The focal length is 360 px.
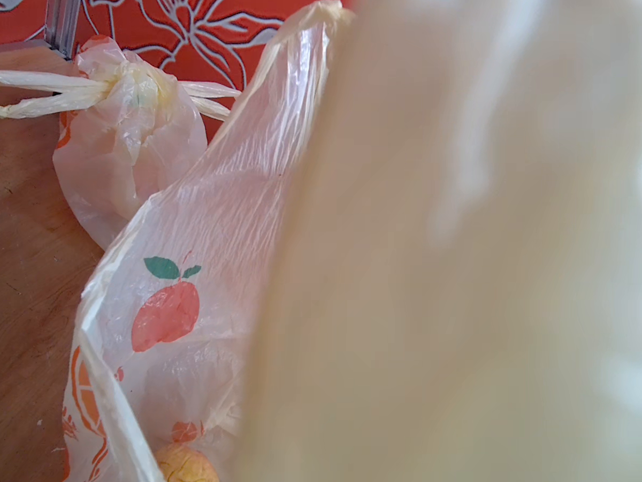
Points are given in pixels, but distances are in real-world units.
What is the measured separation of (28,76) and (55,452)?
0.29 metres

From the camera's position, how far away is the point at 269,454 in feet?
0.35

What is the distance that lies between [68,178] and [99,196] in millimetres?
40

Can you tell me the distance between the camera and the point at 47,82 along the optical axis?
0.30 meters

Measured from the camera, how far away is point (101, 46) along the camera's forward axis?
351 millimetres

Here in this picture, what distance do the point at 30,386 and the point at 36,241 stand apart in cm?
15.3

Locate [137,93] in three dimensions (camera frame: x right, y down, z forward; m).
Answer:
(-0.190, -0.141, 0.358)

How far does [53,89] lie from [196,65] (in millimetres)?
385

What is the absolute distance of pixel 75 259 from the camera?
375 millimetres

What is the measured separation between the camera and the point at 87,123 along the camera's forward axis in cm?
35.2

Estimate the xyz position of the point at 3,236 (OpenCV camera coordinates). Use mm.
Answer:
(-328, -4, 344)

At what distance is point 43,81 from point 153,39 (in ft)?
1.33

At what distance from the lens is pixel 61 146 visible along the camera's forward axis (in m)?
0.37

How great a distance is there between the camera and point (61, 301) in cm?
33.7

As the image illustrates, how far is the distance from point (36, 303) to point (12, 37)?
0.50 m

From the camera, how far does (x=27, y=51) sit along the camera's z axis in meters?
0.55

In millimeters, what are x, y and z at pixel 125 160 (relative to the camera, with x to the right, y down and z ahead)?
(-201, -77, 355)

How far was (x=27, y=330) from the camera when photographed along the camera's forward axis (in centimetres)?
30.5
